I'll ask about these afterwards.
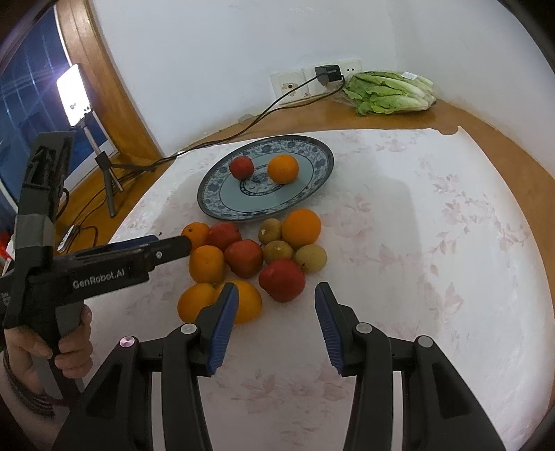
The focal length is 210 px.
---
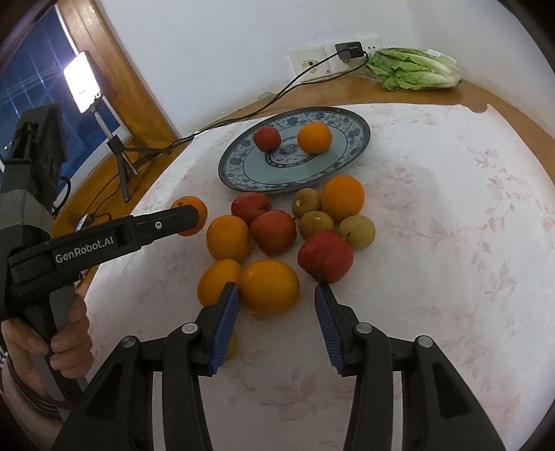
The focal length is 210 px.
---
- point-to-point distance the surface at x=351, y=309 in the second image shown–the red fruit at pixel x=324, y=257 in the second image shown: 3.3 cm
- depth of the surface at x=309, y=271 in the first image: 16.0 cm
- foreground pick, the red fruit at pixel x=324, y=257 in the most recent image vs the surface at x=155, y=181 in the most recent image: the red fruit at pixel x=324, y=257 in the most recent image
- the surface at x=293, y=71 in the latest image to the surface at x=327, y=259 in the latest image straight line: 49.7 cm
